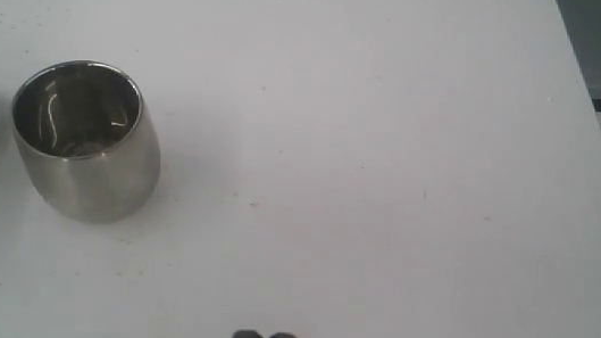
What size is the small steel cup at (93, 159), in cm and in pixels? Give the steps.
Physical size ≈ 10.1 cm
Endpoints: (59, 63), (115, 219)
Size in pixels = sqrt((115 - 59)^2 + (219 - 63)^2) = 166 px
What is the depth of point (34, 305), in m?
0.353
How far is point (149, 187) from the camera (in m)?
0.379
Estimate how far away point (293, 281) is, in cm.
36.8
